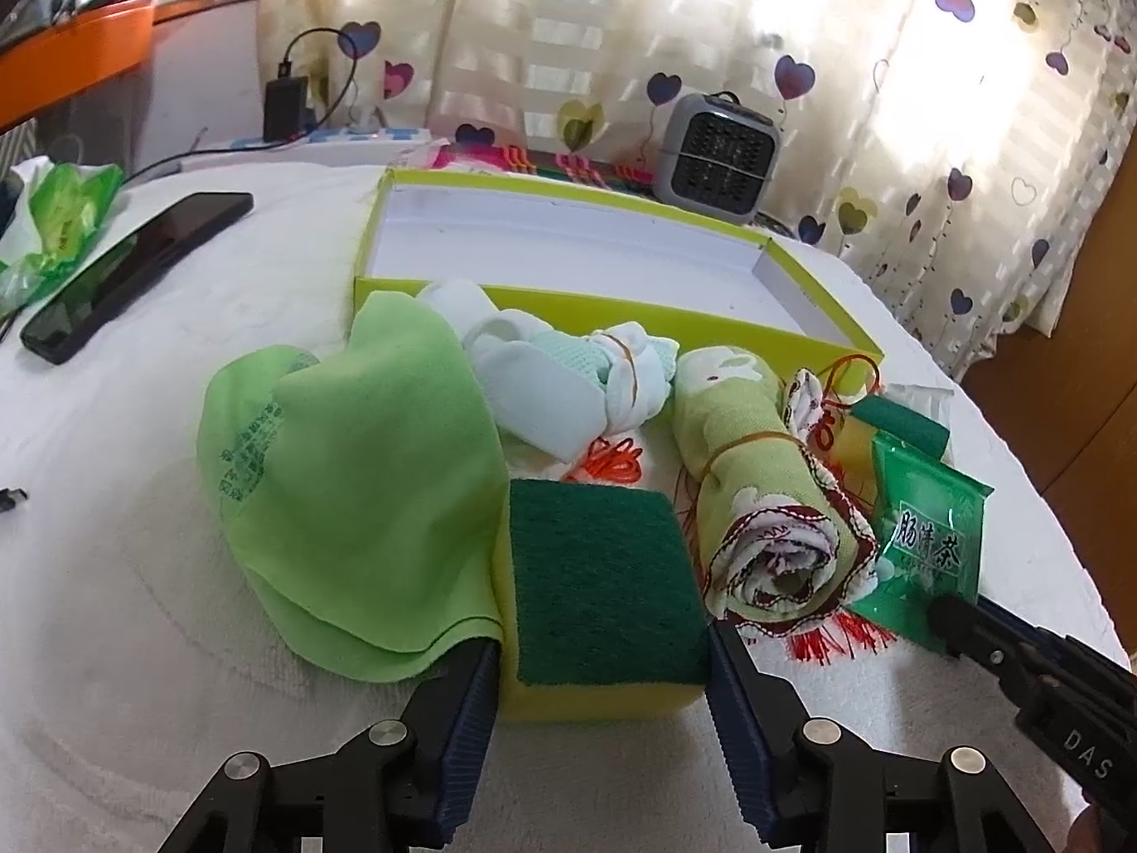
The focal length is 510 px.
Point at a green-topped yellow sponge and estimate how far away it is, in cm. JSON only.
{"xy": [602, 594], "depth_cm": 11.4}
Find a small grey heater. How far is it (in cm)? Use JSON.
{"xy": [718, 159], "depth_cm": 41.6}
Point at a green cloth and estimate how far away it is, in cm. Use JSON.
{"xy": [354, 495], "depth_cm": 10.9}
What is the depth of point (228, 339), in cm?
16.9
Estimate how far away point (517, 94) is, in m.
0.425
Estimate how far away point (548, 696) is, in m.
0.104
